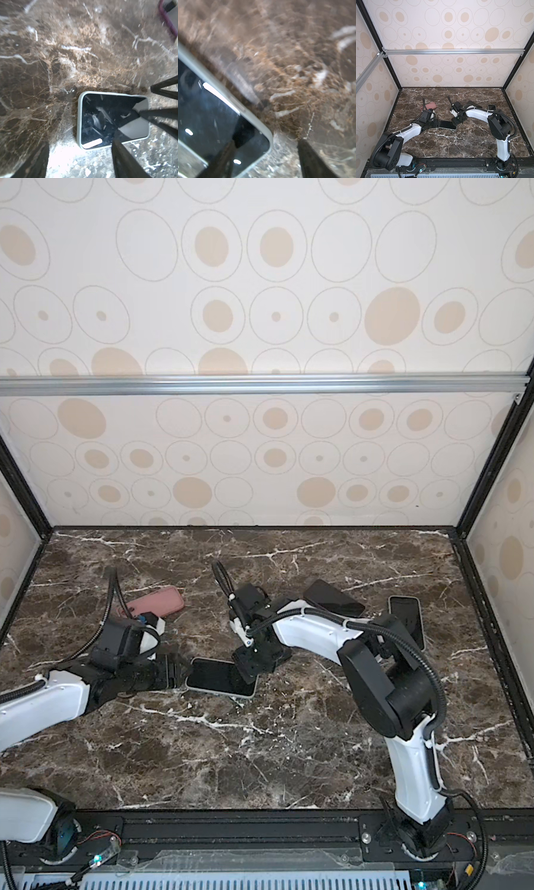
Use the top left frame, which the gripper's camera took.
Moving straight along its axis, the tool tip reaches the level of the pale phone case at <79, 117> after 1.7 inches.
